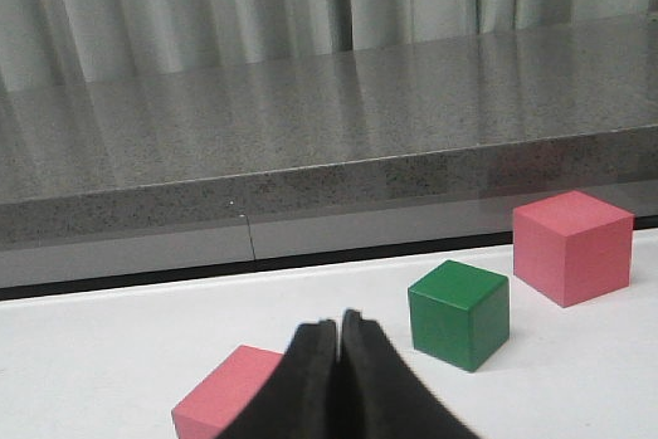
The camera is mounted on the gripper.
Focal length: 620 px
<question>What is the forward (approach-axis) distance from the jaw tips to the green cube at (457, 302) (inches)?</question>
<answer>9.9</answer>
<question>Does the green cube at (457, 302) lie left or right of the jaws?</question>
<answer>right</answer>
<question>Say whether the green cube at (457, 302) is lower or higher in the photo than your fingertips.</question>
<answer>higher</answer>
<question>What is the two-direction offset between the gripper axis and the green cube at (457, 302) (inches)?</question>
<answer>3.2 right and 4.5 down</answer>
